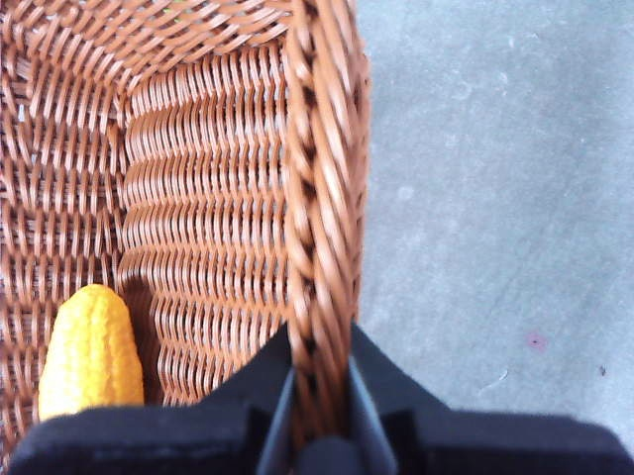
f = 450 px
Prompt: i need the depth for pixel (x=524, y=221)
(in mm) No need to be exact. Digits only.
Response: 282

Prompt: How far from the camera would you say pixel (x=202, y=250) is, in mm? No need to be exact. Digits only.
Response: 202

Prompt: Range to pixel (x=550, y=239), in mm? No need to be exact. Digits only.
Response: 275

